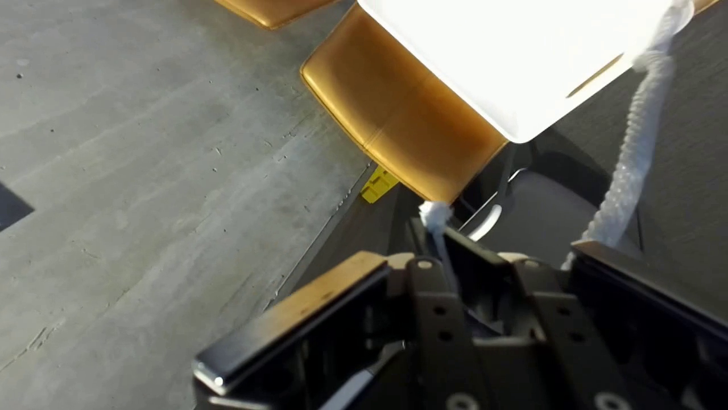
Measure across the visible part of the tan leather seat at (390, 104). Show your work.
True span ≈ 37.1 cm
Endpoints: (322, 43), (471, 178)
Span in pixels = √((471 - 322)² + (178 - 43)²) = 201 px
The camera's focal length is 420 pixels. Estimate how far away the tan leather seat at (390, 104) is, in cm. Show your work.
Distance = focal length × true span / span in pixels = 420 × 37.1 / 201 = 77.5 cm
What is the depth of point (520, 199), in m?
1.268
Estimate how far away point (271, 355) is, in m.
0.087
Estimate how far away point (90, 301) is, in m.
0.469
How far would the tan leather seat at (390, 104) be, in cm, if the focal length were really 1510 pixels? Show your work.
Distance = focal length × true span / span in pixels = 1510 × 37.1 / 201 = 278.7 cm
